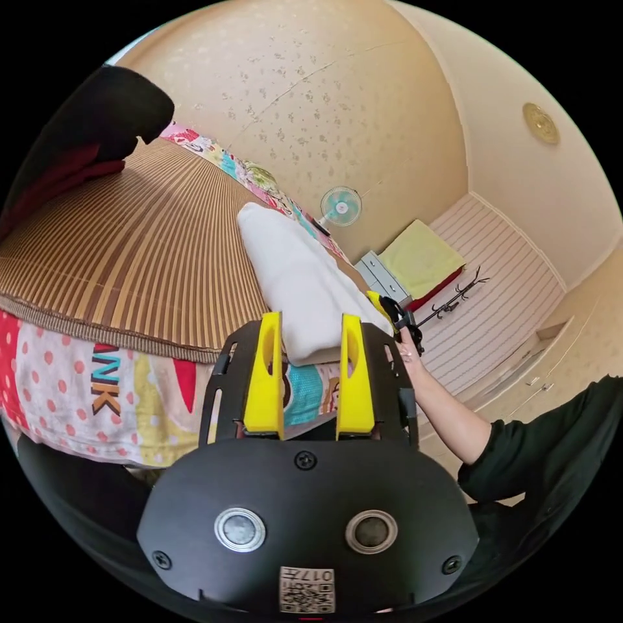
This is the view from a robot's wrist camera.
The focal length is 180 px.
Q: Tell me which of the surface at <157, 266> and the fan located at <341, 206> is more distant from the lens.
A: fan located at <341, 206>
